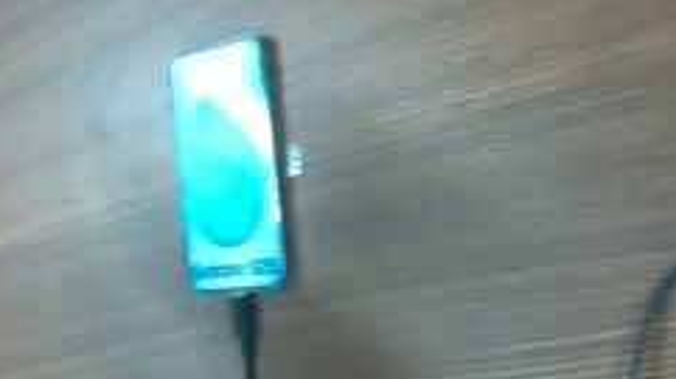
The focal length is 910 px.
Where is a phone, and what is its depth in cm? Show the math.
Pixel: (222, 77)
Edges: (220, 45), (240, 291)
Span in pixels = sqrt((240 - 220)^2 + (291 - 45)^2) = 247 px
Actual span ≈ 14.6 cm
Distance from the camera = focal length * actual span / span in pixels = 910 * 14.6 / 247 = 53.8 cm
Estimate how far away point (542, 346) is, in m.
0.441
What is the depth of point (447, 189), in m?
0.470
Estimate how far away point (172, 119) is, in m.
0.568
